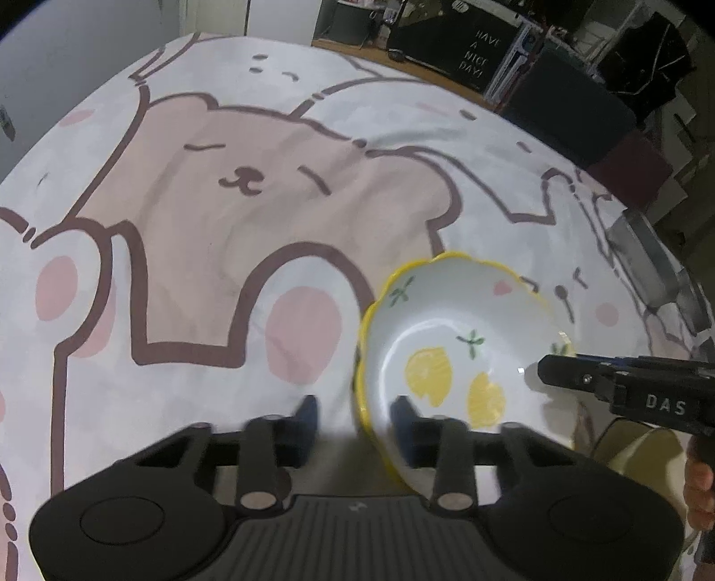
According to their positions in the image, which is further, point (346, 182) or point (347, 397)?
point (346, 182)

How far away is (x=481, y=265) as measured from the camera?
19.4 centimetres

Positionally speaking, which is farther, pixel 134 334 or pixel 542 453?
pixel 134 334

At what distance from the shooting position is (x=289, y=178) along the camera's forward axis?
0.233m

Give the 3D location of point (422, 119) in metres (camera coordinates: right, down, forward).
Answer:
(0.073, -0.232, 0.314)

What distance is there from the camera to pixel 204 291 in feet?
0.608

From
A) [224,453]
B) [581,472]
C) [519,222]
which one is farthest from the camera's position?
[519,222]

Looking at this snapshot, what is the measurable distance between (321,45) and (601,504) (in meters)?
2.128

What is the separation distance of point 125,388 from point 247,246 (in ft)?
0.381

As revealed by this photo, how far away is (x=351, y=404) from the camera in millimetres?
183

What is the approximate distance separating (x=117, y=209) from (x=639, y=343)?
0.522m

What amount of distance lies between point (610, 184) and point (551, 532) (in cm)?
213.1

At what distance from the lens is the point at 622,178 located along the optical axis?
1307 millimetres

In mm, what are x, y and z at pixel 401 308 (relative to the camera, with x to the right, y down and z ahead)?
(25, -12, 190)

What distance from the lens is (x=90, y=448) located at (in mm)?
133

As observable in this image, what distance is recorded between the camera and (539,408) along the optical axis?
7.62 inches

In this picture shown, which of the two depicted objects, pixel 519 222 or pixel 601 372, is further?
pixel 519 222

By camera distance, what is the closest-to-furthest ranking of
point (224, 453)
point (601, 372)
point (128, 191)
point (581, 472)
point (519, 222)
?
point (581, 472) → point (224, 453) → point (601, 372) → point (128, 191) → point (519, 222)

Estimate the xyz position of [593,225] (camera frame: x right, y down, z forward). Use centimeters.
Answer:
(30.5, -13.4, 33.8)

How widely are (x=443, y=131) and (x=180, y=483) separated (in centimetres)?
38.4

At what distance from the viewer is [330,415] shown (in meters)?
0.178

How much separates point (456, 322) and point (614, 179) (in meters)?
1.984

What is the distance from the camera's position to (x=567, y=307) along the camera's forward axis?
0.859ft
